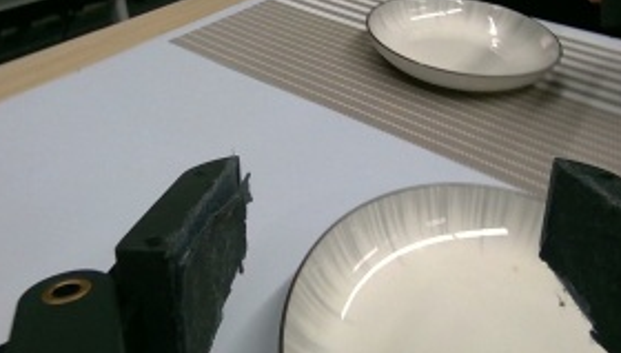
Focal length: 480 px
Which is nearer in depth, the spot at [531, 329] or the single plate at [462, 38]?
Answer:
the spot at [531, 329]
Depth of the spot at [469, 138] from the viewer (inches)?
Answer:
14.1 inches
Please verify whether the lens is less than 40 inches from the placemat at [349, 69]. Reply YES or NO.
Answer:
YES
